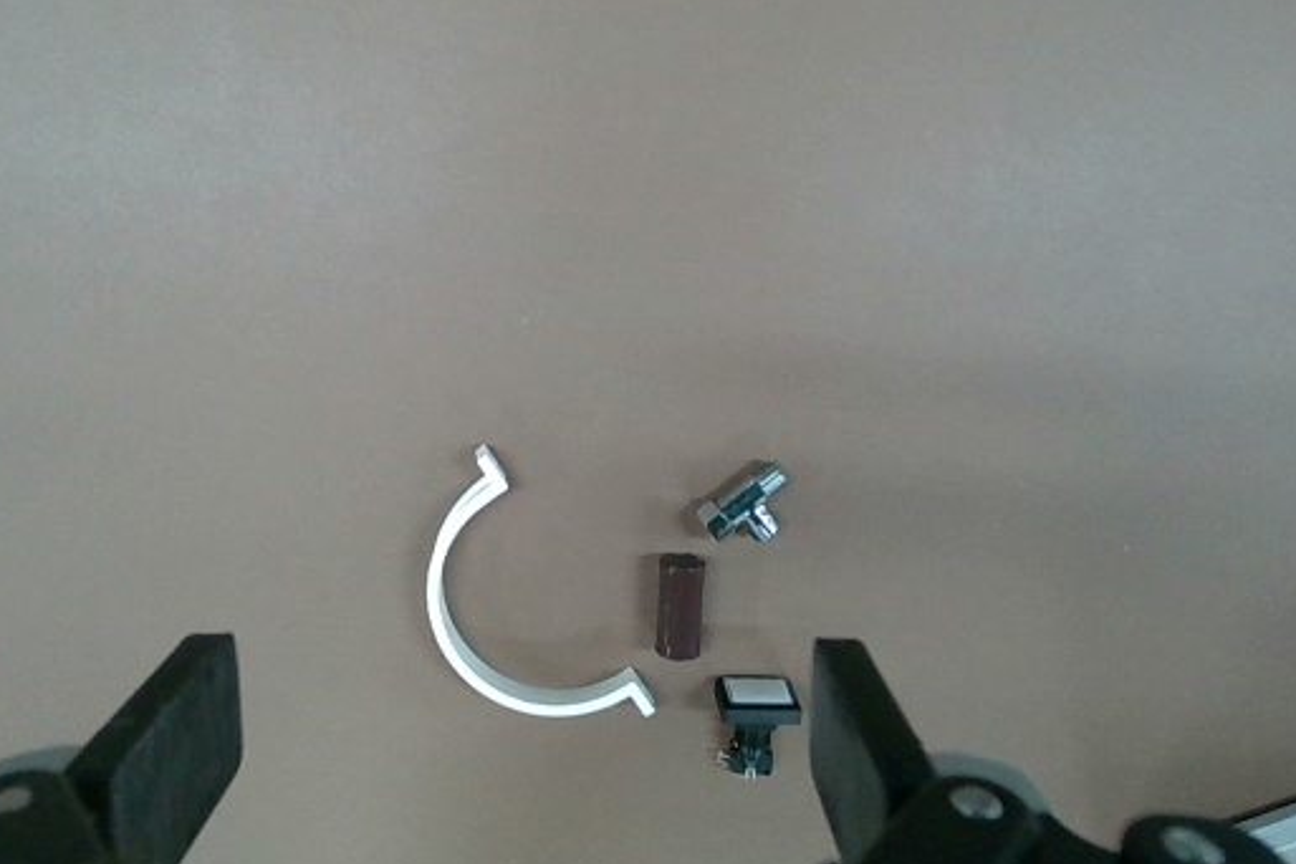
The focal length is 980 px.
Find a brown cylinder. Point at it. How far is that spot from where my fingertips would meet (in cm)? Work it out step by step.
Where the fingertips would meet: at (525, 694), depth: about 16.4 cm
Brown cylinder: at (683, 572), depth: about 60.5 cm
Forward = object depth - fingertip depth = 60.5 - 16.4 = 44.1 cm
Right of the fingertips: about 7.0 cm
Down from the fingertips: about 9.1 cm
Straight-line distance = sqrt(forward^2 + right^2 + down^2) = sqrt(44.1^2 + 7.0^2 + 9.1^2) = 45.6 cm
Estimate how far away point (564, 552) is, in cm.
62.6
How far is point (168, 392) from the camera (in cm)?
60.4
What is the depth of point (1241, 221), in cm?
63.1
